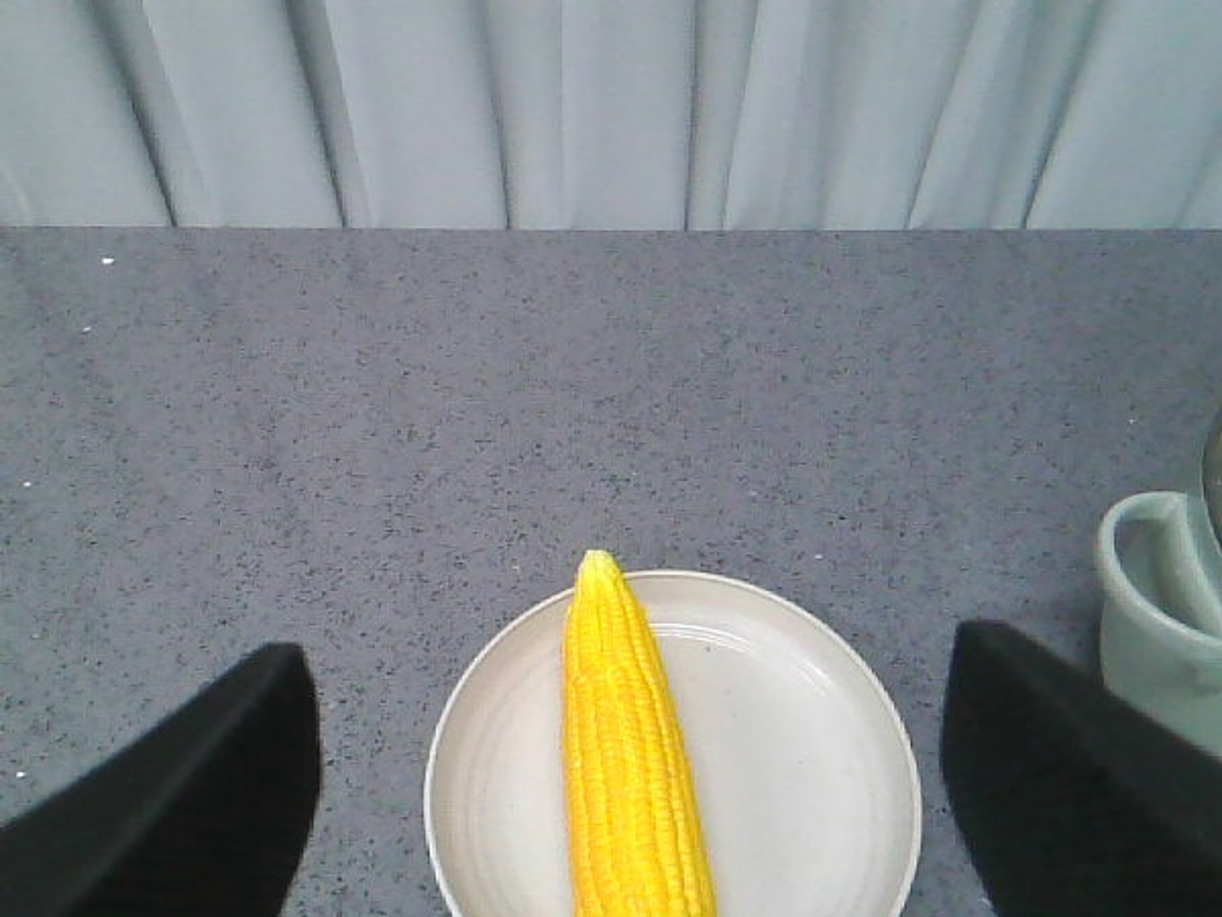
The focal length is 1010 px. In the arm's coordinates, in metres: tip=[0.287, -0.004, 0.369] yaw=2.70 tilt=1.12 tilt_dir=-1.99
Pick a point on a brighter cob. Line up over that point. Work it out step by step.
Brighter cob: pixel (640, 875)
Where the gripper would land: below the picture
Error right in the picture ≈ 0.002 m
Error up in the picture ≈ 0.071 m
Picture right, in the arm's axes = (cos(yaw), sin(yaw)) = (cos(2.70), sin(2.70)) = (-0.904, 0.427)
Picture up, in the arm's axes = (-sin(yaw), cos(yaw)) = (-0.427, -0.904)
Move = error right * picture right + error up * picture up = 0.002 * (-0.904, 0.427) + 0.071 * (-0.427, -0.904) = (-0.032, -0.063) m
Goal = tip + move = (0.287, -0.004) + (-0.032, -0.063) = (0.255, -0.067) m
Length of the move = sqrt((-0.032)^2 + (-0.063)^2) = 0.071 m
Lined up to begin with (within 0.02 m)? 0.071 >= 0.02, so no
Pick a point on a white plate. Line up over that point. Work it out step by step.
White plate: pixel (799, 744)
Where the gripper would land: below the picture
Error right in the picture ≈ 0.071 m
Error up in the picture ≈ 0.140 m
Picture right, in the arm's axes = (cos(yaw), sin(yaw)) = (cos(2.70), sin(2.70)) = (-0.904, 0.427)
Picture up, in the arm's axes = (-sin(yaw), cos(yaw)) = (-0.427, -0.904)
Move = error right * picture right + error up * picture up = 0.071 * (-0.904, 0.427) + 0.140 * (-0.427, -0.904) = (-0.124, -0.096) m
Goal = tip + move = (0.287, -0.004) + (-0.124, -0.096) = (0.163, -0.100) m
Length of the move = sqrt((-0.124)^2 + (-0.096)^2) = 0.157 m
Lined up to begin with (within 0.02 m)? 0.157 >= 0.02, so no
